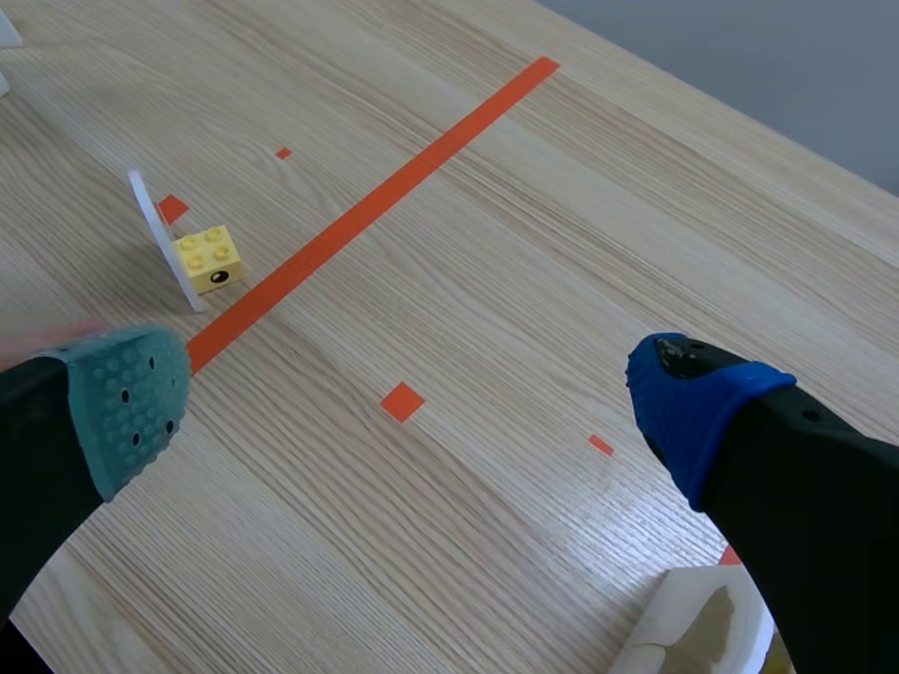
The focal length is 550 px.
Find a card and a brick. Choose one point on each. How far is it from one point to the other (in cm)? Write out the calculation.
Card: pixel (162, 239), depth ~ 31.9 cm
Brick: pixel (207, 254), depth ~ 33.8 cm
Offset across the image ~ 1.9 cm
Depth offset = 33.8 - 31.9 = 1.9 cm
Straight-line distance = sqrt(offset across the image**2 + depth offset**2) = sqrt(1.9**2 + 1.9**2) = 2.7 cm
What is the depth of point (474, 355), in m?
0.346
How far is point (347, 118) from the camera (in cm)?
43.0
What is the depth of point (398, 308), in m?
0.357
